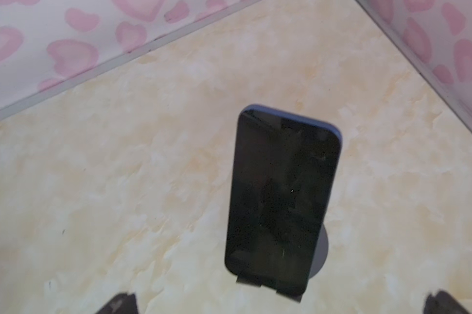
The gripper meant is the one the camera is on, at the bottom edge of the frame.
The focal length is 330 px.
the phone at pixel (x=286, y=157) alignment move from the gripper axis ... 0.008m right; 0.029m down
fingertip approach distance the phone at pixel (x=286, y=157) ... 0.125m
